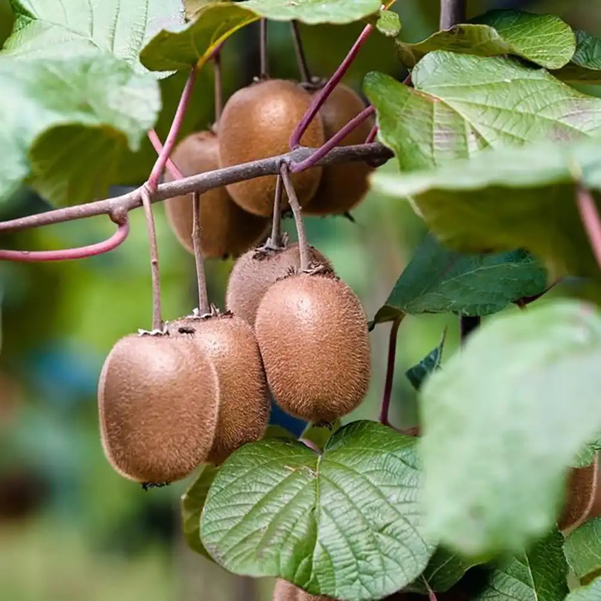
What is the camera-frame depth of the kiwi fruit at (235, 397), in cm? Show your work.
Opposite edges: (193, 313), (227, 457)
Actual size across the line of sight: about 6.4 cm
Apparent size = sqrt((227 - 193)^2 + (457 - 313)^2) = 148 px
Focal length: about 2340 px
Distance = focal length * actual size / apparent size = 2340 * 6.4 / 148 = 101.2 cm
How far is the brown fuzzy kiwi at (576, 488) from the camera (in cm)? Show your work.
Opposite edges: (597, 452), (563, 533)
Actual size across the line of sight: about 4.0 cm
Apparent size = sqrt((597 - 563)^2 + (533 - 452)^2) = 88 px
Distance = focal length * actual size / apparent size = 2340 * 4.0 / 88 = 106.4 cm
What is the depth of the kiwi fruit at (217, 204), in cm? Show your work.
Opposite edges: (178, 142), (245, 251)
Actual size across the line of sight: about 6.2 cm
Apparent size = sqrt((245 - 178)^2 + (251 - 142)^2) = 128 px
Distance = focal length * actual size / apparent size = 2340 * 6.2 / 128 = 113.3 cm
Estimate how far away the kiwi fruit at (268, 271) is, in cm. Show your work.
Opposite edges: (226, 309), (313, 247)
Actual size across the line of sight: about 4.8 cm
Apparent size = sqrt((313 - 226)^2 + (309 - 247)^2) = 107 px
Distance = focal length * actual size / apparent size = 2340 * 4.8 / 107 = 105.0 cm
